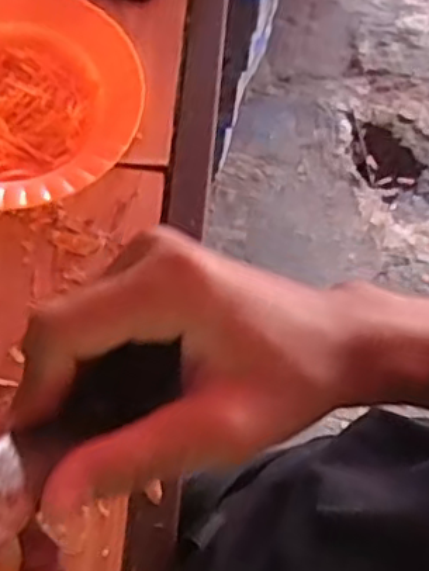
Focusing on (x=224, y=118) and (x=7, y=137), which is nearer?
(x=7, y=137)

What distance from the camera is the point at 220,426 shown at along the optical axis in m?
0.244

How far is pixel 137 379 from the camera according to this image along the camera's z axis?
0.876ft

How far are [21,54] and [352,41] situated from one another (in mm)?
1442

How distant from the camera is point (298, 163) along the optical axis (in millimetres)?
1812

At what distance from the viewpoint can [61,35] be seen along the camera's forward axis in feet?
2.262

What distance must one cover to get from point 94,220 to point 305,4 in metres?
1.492

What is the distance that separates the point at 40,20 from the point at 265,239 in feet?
3.659

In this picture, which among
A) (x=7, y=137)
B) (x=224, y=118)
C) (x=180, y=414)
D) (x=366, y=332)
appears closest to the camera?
(x=180, y=414)

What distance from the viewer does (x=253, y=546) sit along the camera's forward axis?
1.330 ft

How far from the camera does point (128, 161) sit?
26.19 inches

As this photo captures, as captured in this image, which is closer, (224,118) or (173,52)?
(173,52)

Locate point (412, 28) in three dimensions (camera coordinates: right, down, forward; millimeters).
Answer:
(455, -594, 2020)

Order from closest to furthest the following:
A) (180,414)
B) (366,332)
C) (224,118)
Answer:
(180,414)
(366,332)
(224,118)

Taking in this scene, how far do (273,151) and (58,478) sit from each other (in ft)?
5.454

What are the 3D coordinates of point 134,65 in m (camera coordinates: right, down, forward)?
(-0.068, -0.180, 0.672)

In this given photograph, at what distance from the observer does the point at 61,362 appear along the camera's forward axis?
239 millimetres

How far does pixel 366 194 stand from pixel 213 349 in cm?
159.8

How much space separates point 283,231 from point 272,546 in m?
1.415

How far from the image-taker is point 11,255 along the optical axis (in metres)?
0.616

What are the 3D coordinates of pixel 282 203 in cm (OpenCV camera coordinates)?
(14.1, -17.5, 179.6)

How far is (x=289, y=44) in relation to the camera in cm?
191.7
